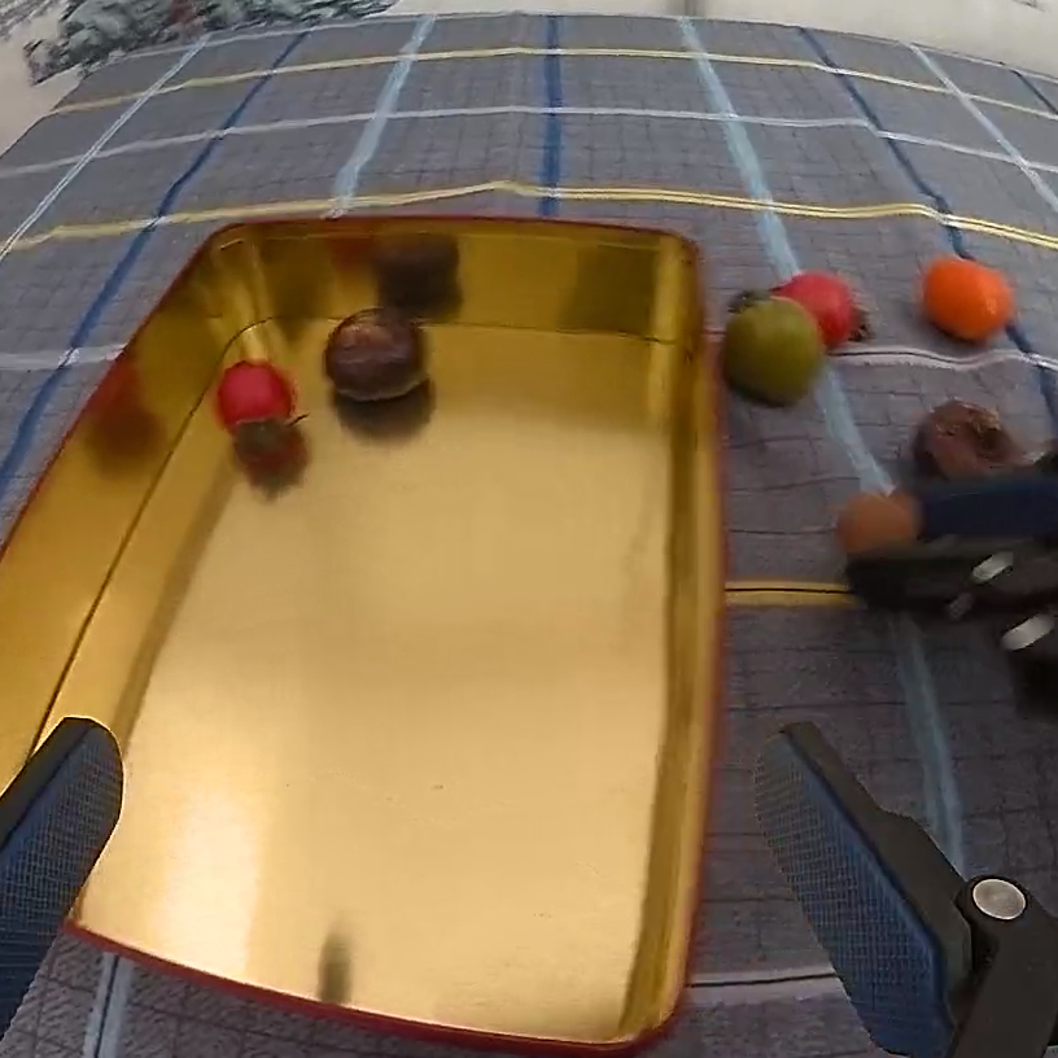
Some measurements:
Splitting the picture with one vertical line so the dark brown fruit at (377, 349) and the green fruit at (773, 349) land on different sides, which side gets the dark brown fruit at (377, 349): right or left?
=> left
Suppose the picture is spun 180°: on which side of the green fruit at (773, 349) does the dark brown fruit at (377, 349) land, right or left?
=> right
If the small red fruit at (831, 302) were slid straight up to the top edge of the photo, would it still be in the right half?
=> yes
